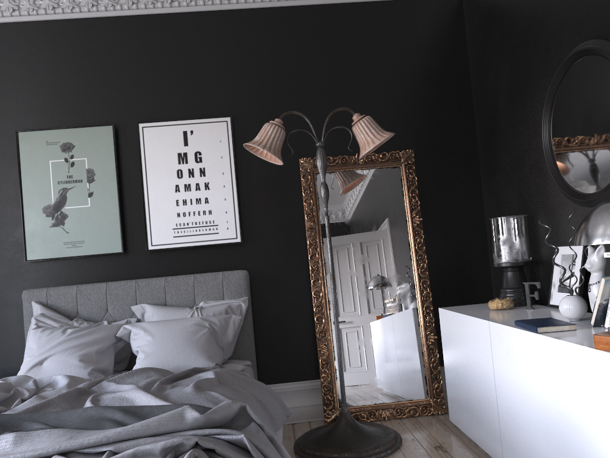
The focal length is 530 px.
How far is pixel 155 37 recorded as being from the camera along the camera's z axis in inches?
176

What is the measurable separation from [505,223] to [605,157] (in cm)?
90

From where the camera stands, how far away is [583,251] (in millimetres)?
3117

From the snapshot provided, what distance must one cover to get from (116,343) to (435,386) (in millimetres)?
2508

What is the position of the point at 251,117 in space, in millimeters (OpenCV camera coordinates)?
(-454, -1035, 4493)

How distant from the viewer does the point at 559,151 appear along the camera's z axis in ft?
10.8

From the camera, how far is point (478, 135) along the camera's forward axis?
458 cm

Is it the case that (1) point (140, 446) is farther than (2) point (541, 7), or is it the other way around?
(2) point (541, 7)

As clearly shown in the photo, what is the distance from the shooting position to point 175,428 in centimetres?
206

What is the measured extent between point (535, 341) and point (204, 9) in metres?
3.70

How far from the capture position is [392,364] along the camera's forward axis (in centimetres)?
429

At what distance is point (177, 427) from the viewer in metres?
2.07

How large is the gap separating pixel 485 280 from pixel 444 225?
0.59 meters

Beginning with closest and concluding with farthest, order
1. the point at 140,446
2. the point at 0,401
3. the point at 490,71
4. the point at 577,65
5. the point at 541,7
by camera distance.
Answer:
the point at 140,446
the point at 0,401
the point at 577,65
the point at 541,7
the point at 490,71

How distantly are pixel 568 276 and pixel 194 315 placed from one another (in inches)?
103

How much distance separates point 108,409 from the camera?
236 cm

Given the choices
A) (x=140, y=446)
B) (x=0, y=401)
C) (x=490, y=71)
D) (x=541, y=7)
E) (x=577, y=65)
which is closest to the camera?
(x=140, y=446)

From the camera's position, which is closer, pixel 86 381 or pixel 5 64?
pixel 86 381

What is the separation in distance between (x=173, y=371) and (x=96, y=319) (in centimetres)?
101

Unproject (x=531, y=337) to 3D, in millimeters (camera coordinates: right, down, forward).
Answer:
(1096, 475, 2554)

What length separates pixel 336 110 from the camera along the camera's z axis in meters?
3.86

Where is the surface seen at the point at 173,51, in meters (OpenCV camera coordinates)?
(-1.11, -1.59, 4.48)

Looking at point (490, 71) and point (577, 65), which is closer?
point (577, 65)
